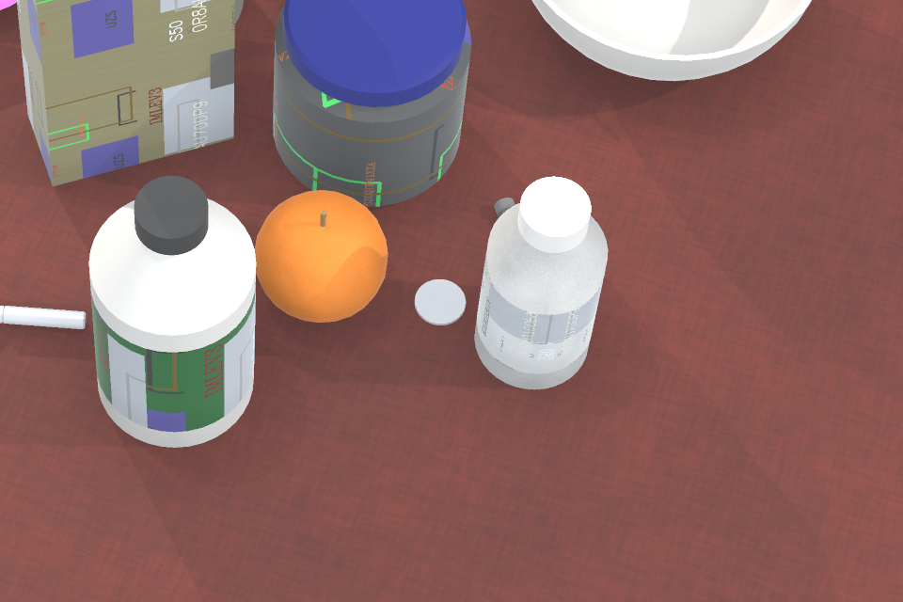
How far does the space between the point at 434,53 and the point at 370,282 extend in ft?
0.344

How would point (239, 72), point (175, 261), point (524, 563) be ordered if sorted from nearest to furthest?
point (175, 261) < point (524, 563) < point (239, 72)

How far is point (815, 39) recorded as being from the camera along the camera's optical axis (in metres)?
1.468

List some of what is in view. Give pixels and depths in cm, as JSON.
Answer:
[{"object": "bottle", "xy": [541, 286], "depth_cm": 129.0}, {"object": "coin", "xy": [439, 302], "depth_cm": 137.9}]

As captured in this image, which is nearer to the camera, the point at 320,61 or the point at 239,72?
the point at 320,61

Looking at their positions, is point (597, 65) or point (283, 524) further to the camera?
point (597, 65)

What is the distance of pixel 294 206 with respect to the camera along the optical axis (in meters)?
1.342

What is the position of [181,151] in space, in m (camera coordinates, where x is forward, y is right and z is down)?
(1.411, -0.126, -0.069)

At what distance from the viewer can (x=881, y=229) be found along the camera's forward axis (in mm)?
1416

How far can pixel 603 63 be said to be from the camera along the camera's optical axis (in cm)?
140.9

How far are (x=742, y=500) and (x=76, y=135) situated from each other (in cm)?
34.0

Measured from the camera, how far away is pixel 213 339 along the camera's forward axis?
49.64 inches

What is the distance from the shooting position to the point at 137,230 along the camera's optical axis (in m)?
1.230

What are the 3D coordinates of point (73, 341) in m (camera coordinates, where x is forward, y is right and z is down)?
(1.358, -0.169, 0.018)

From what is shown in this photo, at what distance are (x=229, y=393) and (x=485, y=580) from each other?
0.451 ft

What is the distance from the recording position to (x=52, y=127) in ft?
4.447

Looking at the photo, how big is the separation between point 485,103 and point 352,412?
0.178m

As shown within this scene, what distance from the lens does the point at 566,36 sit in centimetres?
140.5
